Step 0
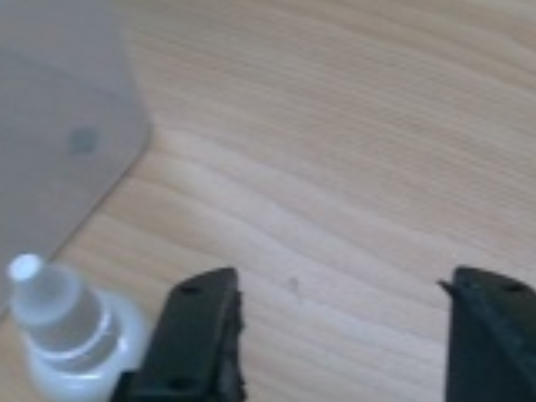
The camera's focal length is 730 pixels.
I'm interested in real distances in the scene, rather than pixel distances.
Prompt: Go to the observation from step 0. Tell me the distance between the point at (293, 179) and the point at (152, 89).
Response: About 7.6 centimetres, straight-line.

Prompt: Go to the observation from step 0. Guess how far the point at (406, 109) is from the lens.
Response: Roughly 27.1 centimetres from the viewpoint.

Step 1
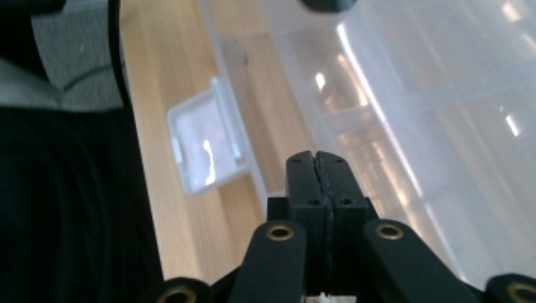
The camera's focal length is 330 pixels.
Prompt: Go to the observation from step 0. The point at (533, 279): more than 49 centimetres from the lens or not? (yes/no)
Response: No

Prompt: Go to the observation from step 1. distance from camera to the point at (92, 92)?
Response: Estimated at 106.2 centimetres.

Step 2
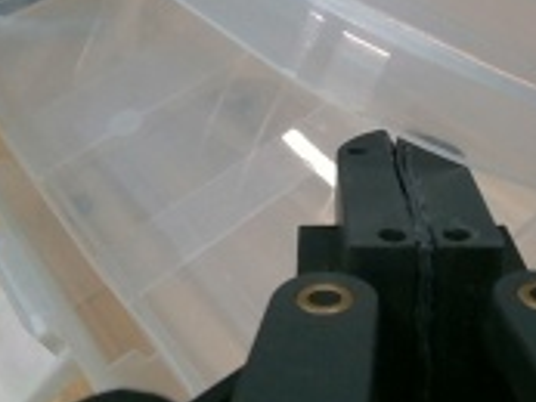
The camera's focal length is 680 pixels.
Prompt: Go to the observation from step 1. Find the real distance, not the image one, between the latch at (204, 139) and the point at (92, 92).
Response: That's roughly 98.6 centimetres.

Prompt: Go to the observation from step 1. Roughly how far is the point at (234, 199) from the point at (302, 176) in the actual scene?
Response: Around 20.2 centimetres.

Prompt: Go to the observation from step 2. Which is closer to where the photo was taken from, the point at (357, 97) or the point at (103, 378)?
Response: I'd say the point at (357, 97).

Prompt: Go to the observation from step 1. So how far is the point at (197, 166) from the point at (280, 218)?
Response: About 15.3 centimetres apart.

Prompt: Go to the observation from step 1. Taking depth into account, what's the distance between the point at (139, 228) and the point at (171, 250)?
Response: Straight line: 5.7 centimetres.

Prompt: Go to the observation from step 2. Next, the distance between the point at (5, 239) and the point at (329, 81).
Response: Around 19.2 centimetres.

